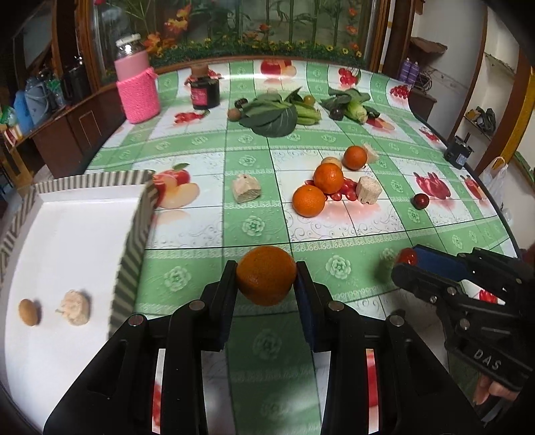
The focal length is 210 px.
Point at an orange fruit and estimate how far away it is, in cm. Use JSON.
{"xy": [266, 272], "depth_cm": 9.9}
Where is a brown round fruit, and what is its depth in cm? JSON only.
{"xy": [234, 113], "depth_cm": 30.1}
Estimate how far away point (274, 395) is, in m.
0.10
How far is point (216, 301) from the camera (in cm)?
8.1
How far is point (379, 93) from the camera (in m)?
0.45
